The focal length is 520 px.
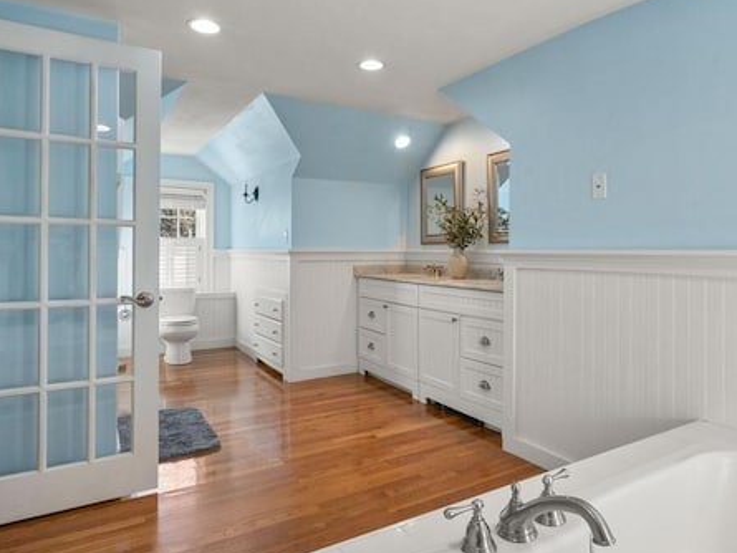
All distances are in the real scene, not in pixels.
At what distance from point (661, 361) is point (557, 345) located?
0.52 metres

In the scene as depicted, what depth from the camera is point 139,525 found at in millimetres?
2115

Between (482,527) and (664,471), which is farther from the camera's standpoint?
(664,471)

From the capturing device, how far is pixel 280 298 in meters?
4.50

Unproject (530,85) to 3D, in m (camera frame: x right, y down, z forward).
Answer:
(0.85, -1.00, 2.69)

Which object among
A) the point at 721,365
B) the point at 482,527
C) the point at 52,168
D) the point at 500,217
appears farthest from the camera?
the point at 500,217

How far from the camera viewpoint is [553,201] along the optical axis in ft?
8.39

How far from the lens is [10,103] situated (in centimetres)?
214

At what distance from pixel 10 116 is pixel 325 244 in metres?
2.58

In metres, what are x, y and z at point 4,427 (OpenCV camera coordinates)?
(-1.45, 0.61, 2.17)

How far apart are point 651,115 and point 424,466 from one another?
1.91 m

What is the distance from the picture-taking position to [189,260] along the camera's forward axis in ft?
19.2

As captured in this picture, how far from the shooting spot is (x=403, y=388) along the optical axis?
157 inches

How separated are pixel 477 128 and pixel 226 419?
2750 mm

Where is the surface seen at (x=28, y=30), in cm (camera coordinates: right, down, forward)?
(-132, -96, 211)

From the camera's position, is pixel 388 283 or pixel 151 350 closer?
pixel 151 350

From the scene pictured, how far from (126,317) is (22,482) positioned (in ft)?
2.44

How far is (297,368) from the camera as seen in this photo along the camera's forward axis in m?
4.32

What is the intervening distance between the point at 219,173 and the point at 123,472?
13.5 feet

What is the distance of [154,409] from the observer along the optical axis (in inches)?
93.7

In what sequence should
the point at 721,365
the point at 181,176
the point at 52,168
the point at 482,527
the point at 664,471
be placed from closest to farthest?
the point at 482,527 < the point at 664,471 < the point at 721,365 < the point at 52,168 < the point at 181,176

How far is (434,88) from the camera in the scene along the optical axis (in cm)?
340

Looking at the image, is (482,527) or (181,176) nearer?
(482,527)
